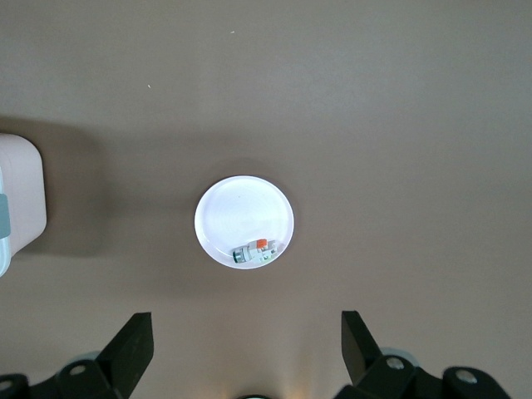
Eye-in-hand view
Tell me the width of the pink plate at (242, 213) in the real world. 18.2 cm
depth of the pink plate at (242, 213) 60.9 cm
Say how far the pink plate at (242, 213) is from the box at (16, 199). 36.3 cm
